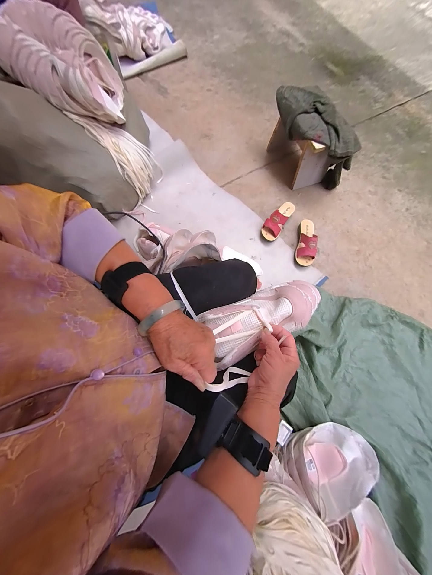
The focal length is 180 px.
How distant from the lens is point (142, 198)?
2.848 ft

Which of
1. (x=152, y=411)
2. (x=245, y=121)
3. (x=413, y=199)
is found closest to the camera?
(x=152, y=411)

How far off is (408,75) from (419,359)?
1.769 metres

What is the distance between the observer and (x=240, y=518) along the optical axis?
0.182 meters

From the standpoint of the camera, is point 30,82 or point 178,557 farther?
point 30,82

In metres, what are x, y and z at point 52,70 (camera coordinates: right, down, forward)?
(-0.539, -0.714, 0.604)

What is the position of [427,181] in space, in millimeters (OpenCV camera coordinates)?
(1088, -545, 943)

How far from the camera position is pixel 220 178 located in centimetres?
95.1

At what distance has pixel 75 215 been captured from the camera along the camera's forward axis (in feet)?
0.722

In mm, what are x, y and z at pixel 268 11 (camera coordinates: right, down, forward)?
(373, -1959, 1302)

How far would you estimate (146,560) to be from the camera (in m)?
0.157

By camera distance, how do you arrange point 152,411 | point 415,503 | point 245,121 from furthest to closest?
point 245,121 > point 415,503 > point 152,411

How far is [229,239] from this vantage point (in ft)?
2.782

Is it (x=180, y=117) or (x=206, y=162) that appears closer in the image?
(x=206, y=162)

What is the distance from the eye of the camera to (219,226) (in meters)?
0.860

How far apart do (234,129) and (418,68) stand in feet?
4.330

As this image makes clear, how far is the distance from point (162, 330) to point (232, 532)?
20.1 centimetres

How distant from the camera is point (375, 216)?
0.896 meters

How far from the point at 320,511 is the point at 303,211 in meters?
1.047

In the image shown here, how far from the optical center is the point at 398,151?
1002 millimetres

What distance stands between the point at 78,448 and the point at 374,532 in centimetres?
81.4

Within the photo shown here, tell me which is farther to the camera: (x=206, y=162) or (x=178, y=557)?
(x=206, y=162)

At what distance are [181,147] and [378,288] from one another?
1.135 meters
